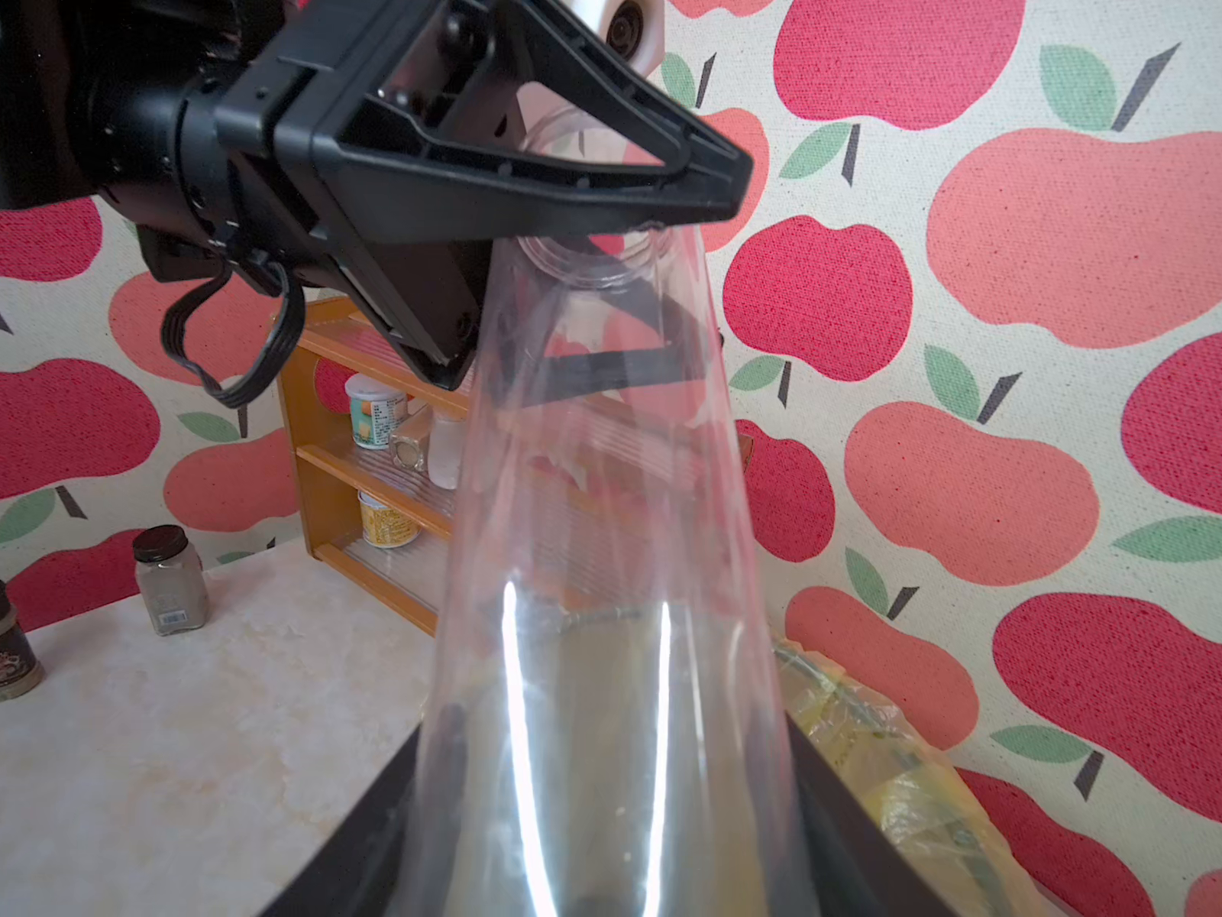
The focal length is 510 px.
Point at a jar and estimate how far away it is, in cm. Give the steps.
Location: (169, 565)
Endpoints: (160, 526), (180, 631)
Size in pixels = √((180 − 160)² + (631 − 526)²) = 107 px
Actual size ≈ 11.1 cm
Distance = focal length × actual size / size in pixels = 510 × 11.1 / 107 = 52.9 cm
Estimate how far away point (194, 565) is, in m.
0.550
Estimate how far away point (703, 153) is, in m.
0.104
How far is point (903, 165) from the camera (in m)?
0.434
